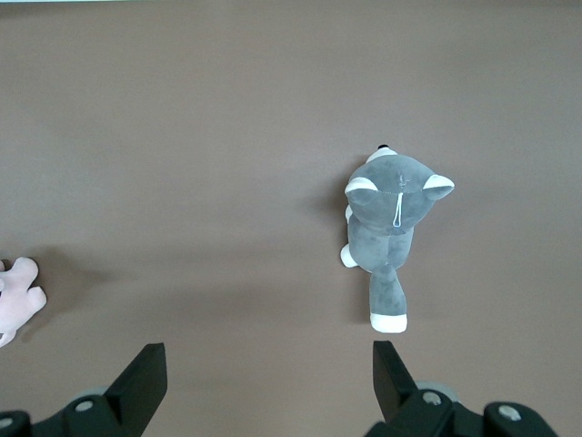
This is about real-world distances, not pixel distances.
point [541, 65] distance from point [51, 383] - 102 centimetres.
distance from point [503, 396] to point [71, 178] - 85 centimetres.
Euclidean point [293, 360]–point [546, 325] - 45 centimetres.
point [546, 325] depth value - 62 centimetres.
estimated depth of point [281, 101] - 60 centimetres.
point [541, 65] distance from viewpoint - 59 centimetres.
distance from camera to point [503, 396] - 62 centimetres.
